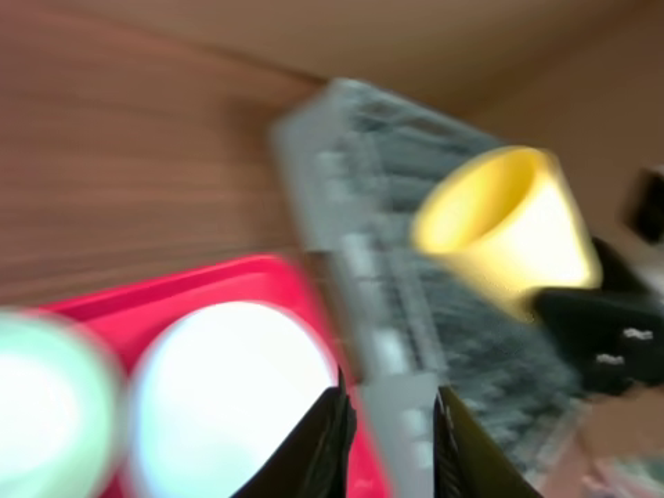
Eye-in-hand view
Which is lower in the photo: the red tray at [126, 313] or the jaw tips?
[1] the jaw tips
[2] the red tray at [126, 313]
[1]
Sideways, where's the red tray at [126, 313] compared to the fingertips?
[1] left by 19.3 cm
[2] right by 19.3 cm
[1]
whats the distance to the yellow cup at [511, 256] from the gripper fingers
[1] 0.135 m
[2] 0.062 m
[1]
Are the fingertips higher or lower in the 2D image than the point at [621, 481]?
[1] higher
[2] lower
[1]
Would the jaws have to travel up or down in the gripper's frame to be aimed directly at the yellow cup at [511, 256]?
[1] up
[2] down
[2]
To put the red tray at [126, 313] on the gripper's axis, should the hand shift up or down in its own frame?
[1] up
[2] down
[2]
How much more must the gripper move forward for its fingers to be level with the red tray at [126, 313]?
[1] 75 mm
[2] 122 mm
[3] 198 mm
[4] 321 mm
[3]
